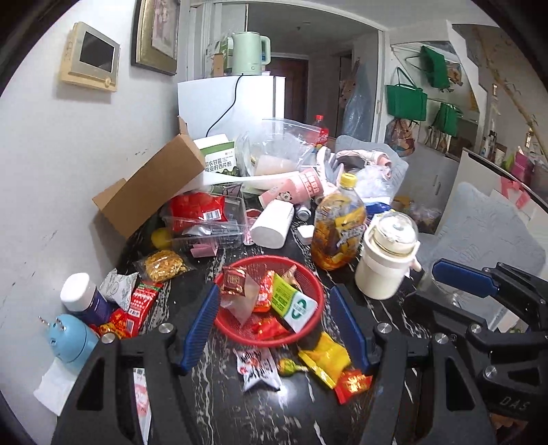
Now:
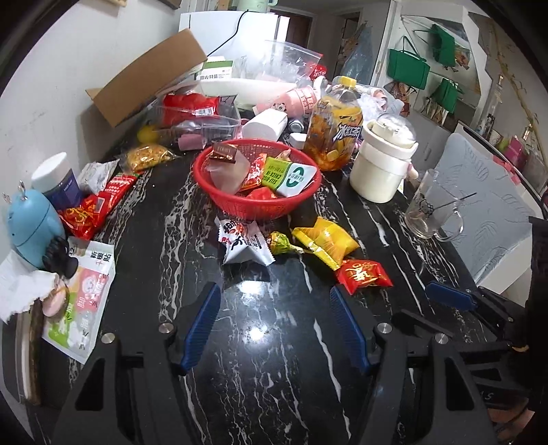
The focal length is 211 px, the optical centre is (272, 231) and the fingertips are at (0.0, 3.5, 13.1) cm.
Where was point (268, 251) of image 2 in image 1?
[277, 376]
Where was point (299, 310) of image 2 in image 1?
[303, 415]
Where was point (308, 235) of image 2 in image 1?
[312, 358]
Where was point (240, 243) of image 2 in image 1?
[254, 376]
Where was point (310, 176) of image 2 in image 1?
[311, 310]
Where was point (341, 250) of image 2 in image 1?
[338, 372]
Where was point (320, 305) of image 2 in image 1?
[320, 410]
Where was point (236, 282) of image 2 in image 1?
[254, 397]
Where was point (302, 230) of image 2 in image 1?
[307, 354]
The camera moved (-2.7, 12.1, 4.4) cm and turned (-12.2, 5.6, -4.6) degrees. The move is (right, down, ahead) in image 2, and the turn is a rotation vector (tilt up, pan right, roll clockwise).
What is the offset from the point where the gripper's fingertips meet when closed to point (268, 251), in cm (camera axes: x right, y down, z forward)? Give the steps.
Same point in image 1: (277, 376)
Lens distortion: too large to triangulate
Estimated depth ≈ 23.0 cm
Right of the camera = (x - centre x) * depth / focal length = (268 - 272) * 23.0 / 211 = -0.4 cm
Down from the camera = (y - centre y) * depth / focal length = (251 - 231) * 23.0 / 211 = 2.2 cm
From the fingertips = (right, down, depth) - fingertips = (-0.4, 2.2, 23.0) - (0.0, 3.5, 13.1) = (-0.4, -1.3, 9.9) cm
Between the fingers? no
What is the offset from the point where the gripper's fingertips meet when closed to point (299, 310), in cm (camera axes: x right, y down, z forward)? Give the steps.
Same point in image 1: (303, 415)
Lens distortion: too large to triangulate
Estimated depth ≈ 20.9 cm
Right of the camera ≈ 2.8 cm
Down from the camera ≈ 8.3 cm
From the fingertips = (right, down, depth) - fingertips = (2.8, 8.3, 20.9) - (0.0, 3.5, 13.1) = (2.8, 4.8, 7.8) cm
Between the fingers? no
